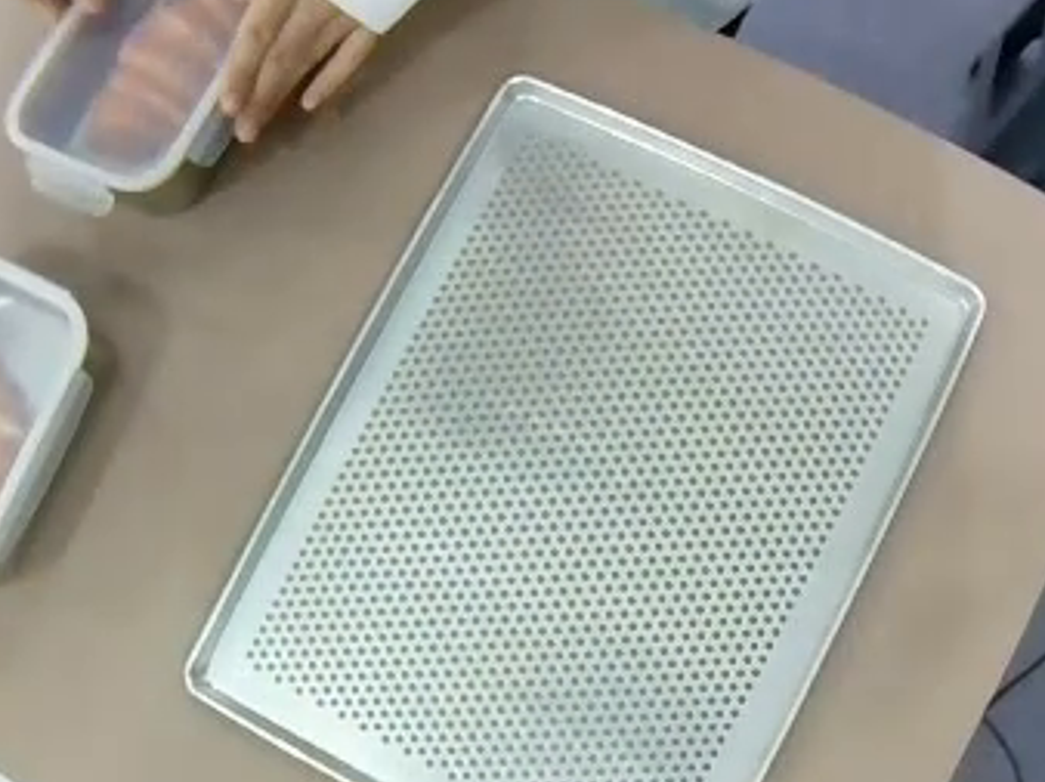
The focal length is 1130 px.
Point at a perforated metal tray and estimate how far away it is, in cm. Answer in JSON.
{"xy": [582, 508], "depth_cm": 61.0}
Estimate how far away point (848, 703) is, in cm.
58.5
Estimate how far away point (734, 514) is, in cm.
59.9
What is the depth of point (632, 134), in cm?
61.9
